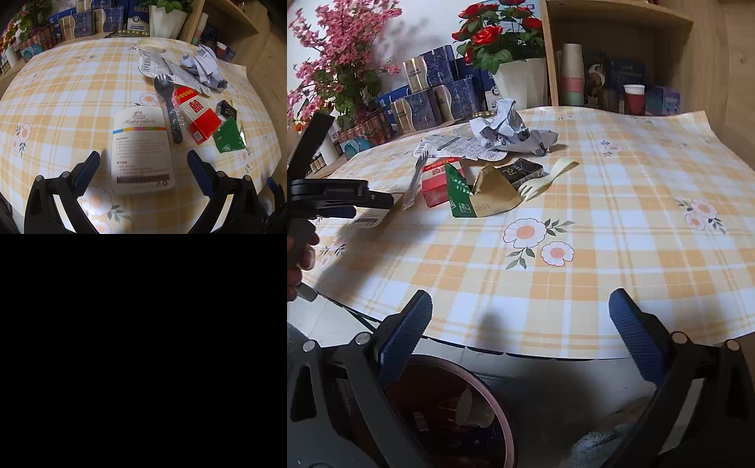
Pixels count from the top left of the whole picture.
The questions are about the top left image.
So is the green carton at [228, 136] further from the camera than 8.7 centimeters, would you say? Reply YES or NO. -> YES
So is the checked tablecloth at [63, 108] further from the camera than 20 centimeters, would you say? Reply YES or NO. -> NO
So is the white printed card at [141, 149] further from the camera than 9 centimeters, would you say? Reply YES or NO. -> YES
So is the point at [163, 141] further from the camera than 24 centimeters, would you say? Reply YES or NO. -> NO
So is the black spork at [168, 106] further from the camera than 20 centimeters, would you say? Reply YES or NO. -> NO
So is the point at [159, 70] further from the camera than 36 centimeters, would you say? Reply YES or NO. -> NO
